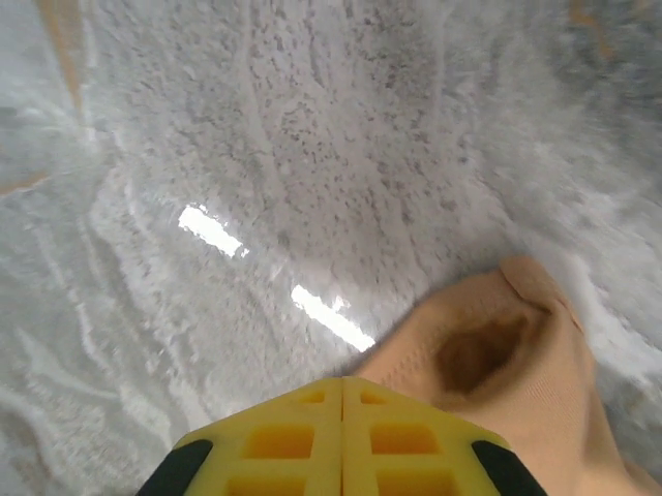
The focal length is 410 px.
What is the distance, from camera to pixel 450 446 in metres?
0.062

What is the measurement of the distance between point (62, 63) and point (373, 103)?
7.4cm

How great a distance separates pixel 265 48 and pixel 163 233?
5.5cm

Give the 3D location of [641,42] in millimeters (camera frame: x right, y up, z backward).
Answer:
(64, 43, -84)

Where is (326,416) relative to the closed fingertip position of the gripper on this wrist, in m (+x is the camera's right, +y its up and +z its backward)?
(-0.003, 0.005, 0.022)

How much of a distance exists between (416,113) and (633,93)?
47mm

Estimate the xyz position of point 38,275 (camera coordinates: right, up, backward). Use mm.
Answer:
(-88, -8, -119)

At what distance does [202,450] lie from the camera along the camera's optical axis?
6.1 centimetres

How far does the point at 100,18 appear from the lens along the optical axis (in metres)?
0.090

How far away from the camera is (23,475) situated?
159mm

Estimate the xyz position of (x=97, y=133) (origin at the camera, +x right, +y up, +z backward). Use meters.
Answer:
(-0.060, 0.029, -0.101)

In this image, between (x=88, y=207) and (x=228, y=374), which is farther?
(x=228, y=374)

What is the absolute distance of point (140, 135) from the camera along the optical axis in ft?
0.329

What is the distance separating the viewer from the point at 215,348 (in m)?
0.125

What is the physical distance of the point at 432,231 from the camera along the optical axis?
0.342ft

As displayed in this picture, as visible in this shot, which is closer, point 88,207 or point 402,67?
point 402,67

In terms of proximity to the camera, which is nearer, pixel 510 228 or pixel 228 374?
pixel 510 228

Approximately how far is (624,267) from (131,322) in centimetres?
14.0

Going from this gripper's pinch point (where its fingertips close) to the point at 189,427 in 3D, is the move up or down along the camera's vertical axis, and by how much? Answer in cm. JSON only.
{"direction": "down", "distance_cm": 2.7}

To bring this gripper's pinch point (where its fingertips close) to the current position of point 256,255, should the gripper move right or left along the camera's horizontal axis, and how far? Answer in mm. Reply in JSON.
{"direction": "left", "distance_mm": 23}

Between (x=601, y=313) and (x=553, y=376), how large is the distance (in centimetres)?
2.5

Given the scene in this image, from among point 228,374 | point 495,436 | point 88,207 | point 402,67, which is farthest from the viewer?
point 228,374

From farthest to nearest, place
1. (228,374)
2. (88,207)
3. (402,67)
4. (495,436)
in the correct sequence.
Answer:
(228,374), (88,207), (402,67), (495,436)

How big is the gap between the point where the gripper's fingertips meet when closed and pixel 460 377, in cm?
4.1

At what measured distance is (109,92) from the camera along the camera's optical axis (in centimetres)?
9.6

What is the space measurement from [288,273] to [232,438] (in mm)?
53

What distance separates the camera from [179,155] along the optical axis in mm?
101
